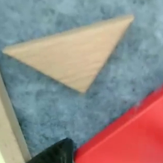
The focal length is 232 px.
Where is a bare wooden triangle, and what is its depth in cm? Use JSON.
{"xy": [73, 57], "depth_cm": 8.4}
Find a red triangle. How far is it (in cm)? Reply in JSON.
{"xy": [142, 150], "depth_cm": 10.6}
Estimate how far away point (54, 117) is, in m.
0.107
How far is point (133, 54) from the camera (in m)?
0.092
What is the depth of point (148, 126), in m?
0.100
